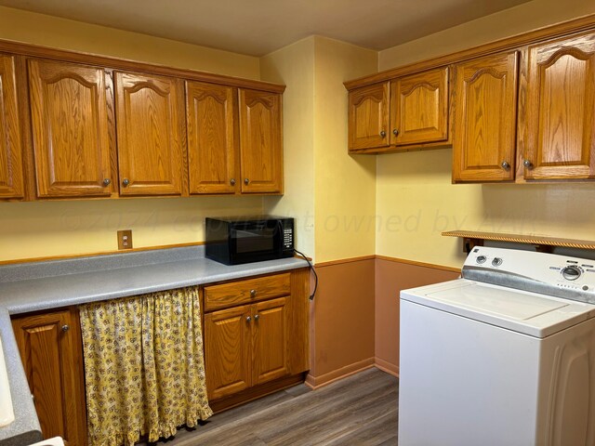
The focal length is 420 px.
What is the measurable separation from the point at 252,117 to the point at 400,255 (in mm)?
1401

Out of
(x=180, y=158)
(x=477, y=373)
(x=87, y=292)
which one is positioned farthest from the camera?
(x=180, y=158)

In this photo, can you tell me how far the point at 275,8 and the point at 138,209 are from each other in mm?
1472

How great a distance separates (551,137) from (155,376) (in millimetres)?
2280

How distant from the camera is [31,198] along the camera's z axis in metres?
2.11

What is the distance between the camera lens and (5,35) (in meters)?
2.22

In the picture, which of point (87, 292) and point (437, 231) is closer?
point (87, 292)

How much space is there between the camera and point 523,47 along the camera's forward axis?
193 centimetres

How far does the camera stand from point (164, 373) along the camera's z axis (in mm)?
2250

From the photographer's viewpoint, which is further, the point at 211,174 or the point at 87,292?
the point at 211,174

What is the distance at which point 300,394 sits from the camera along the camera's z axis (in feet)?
9.12

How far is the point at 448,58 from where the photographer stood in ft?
7.26

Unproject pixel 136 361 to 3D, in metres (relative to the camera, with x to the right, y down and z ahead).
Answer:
(-0.84, 0.72, 2.16)

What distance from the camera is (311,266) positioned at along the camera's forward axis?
9.13ft

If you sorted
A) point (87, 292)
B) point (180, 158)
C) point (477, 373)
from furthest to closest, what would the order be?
1. point (180, 158)
2. point (87, 292)
3. point (477, 373)

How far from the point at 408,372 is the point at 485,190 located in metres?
1.16

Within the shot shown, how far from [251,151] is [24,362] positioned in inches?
67.2

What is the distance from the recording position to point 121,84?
230cm

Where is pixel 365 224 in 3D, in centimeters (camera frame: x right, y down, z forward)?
(50, 1, 305)

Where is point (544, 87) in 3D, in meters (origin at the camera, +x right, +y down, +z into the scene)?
(1.11, -0.61, 1.88)

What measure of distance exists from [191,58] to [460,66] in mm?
1718

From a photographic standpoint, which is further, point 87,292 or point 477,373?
point 87,292

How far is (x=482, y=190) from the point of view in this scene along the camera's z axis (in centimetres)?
246
